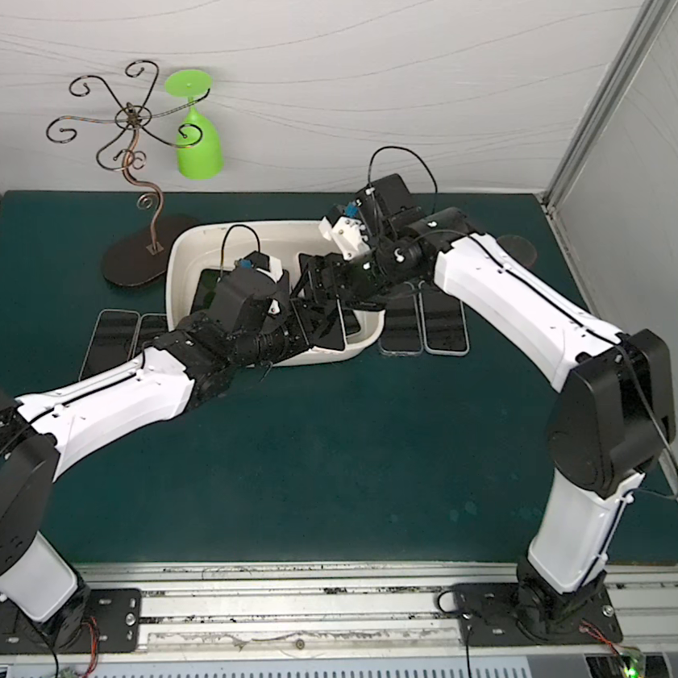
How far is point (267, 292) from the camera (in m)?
0.663
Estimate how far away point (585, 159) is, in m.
1.161
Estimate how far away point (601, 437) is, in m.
0.483
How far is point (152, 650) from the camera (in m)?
0.733
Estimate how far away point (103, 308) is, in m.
1.051
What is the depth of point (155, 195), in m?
1.040
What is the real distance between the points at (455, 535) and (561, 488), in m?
0.305
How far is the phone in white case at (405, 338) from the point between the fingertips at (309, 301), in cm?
23.8
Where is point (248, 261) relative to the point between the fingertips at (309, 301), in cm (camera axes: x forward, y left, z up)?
-7.7, 8.9, 6.0
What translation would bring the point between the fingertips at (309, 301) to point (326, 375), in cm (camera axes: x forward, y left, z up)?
11.3, -4.0, -13.3
